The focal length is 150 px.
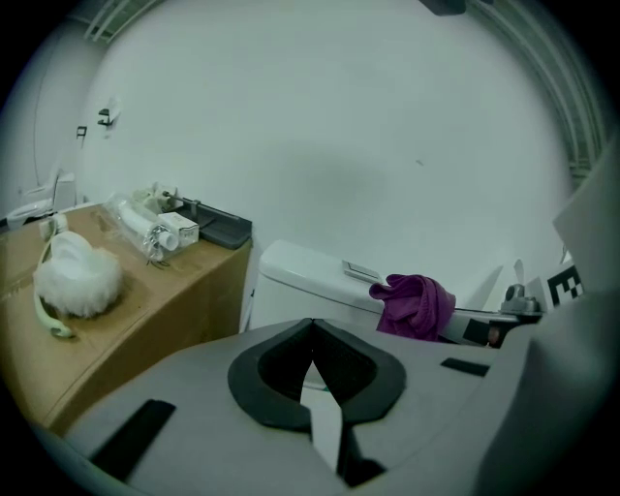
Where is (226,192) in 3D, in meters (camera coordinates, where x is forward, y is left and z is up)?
(0.404, 0.263, 0.173)

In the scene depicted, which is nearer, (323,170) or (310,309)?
(310,309)

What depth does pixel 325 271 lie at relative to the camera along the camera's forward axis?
0.838 ft

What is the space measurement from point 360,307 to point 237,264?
0.333 metres

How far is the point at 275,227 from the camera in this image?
0.428m

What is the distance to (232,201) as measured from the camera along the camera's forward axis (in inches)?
16.22

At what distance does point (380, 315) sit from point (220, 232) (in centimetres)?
45.3

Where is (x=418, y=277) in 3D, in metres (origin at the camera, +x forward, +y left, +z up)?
(0.130, -0.113, -0.031)

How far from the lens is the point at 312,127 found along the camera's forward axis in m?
0.333

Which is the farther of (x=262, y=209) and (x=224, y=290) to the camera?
(x=262, y=209)

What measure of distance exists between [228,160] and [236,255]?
0.293 metres

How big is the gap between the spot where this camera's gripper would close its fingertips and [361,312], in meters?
0.169

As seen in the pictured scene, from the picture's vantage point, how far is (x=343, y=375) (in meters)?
0.070

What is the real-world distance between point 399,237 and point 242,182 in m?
0.503

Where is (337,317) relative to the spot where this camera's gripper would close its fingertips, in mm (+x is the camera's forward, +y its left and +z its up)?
(138, -42, -73)

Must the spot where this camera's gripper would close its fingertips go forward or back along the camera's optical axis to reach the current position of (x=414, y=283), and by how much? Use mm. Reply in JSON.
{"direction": "forward", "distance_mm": 23}

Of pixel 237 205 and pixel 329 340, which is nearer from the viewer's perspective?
pixel 329 340

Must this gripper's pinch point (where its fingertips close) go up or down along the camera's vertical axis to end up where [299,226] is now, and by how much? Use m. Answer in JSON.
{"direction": "up", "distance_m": 0.116}

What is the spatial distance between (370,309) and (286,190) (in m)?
0.359

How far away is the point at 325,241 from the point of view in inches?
16.91

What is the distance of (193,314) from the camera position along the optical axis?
22.7 cm

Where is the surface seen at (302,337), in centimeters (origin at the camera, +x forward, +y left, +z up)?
(8.8, 0.5, -6.0)

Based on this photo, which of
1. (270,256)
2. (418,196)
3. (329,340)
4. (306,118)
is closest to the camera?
(329,340)

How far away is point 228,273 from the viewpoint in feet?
1.113

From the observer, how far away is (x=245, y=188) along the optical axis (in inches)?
15.64

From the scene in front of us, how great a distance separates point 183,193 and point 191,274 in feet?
1.270

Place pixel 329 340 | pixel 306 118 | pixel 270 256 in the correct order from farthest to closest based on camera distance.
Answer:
pixel 306 118 > pixel 270 256 > pixel 329 340
